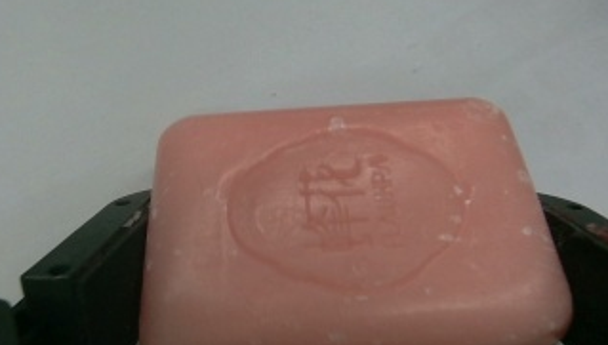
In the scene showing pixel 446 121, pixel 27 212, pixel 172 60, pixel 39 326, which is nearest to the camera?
pixel 39 326

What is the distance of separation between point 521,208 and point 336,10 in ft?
0.319

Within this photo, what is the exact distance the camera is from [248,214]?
70 millimetres

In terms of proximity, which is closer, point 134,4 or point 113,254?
point 113,254

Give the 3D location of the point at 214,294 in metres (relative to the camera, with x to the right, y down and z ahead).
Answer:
(-0.014, 0.019, 0.065)

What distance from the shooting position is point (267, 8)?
0.143m

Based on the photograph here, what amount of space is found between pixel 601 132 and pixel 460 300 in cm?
8.9

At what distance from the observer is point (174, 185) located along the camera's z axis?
0.074 meters

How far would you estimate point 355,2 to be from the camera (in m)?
0.144

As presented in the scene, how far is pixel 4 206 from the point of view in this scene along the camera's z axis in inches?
4.21

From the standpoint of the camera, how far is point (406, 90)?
4.98 inches

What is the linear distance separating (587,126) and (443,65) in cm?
4.5

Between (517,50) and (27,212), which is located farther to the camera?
(517,50)

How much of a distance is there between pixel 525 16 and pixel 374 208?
0.368 feet

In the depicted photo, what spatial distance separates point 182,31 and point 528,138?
0.368ft

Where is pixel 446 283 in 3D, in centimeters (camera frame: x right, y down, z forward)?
(2.3, 1.8, 6.5)

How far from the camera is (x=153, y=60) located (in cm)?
13.2

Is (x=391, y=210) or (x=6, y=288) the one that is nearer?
(x=391, y=210)

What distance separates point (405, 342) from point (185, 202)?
4.3 cm

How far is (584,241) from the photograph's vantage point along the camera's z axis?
7.0 centimetres

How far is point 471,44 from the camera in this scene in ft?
0.445

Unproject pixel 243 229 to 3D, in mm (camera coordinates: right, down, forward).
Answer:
(-10, 10, 69)

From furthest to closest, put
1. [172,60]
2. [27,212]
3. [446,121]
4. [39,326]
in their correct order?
[172,60] → [27,212] → [446,121] → [39,326]
